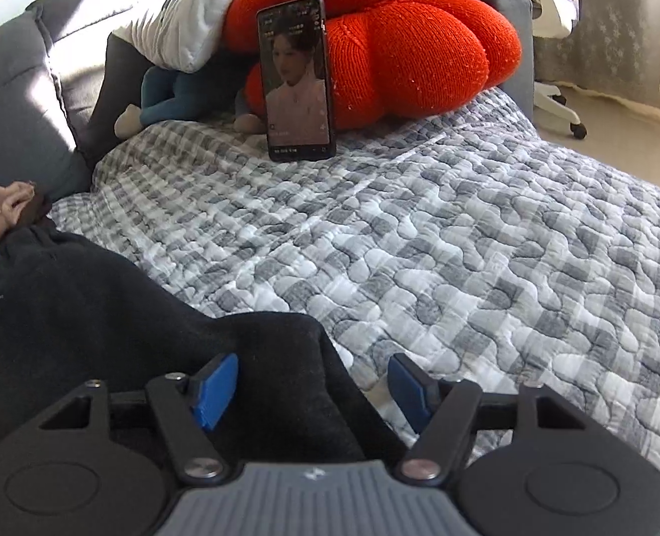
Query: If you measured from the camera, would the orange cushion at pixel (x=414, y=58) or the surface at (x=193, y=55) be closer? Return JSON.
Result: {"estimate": "orange cushion at pixel (x=414, y=58)"}
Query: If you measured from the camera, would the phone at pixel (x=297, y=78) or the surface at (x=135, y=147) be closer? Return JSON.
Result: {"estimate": "phone at pixel (x=297, y=78)"}
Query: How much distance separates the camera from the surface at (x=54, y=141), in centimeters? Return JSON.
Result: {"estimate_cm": 51.5}
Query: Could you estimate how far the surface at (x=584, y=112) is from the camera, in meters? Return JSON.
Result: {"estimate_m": 1.190}
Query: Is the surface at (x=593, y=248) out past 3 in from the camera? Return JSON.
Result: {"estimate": true}
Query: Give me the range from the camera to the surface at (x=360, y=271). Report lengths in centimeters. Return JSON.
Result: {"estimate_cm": 22.0}
